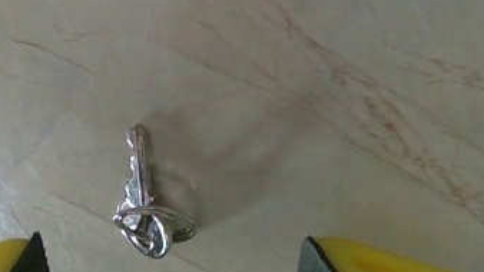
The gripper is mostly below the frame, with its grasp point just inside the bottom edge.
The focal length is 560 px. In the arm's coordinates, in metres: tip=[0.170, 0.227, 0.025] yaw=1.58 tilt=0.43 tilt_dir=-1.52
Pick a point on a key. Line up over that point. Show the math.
Key: pixel (143, 196)
Where the gripper would land: (207, 201)
Offset right in the image ≈ -0.013 m
Offset up in the image ≈ -0.002 m
Image right, in the arm's axes = (cos(yaw), sin(yaw)) = (cos(1.58), sin(1.58)) = (-0.009, 1.000)
Image up, in the arm's axes = (-sin(yaw), cos(yaw)) = (-1.000, -0.009)
Move = offset right · image right + offset up · image up = -0.013 · (-0.009, 1.000) + (-0.002) · (-1.000, -0.009) = (0.002, -0.013) m
Target = tip + move = (0.170, 0.227) + (0.002, -0.013) = (0.172, 0.214) m
Length of the move = √(0.002² + (-0.013)²) = 0.013 m
Already lined up (within 0.02 m)? 0.013 < 0.02, so yes
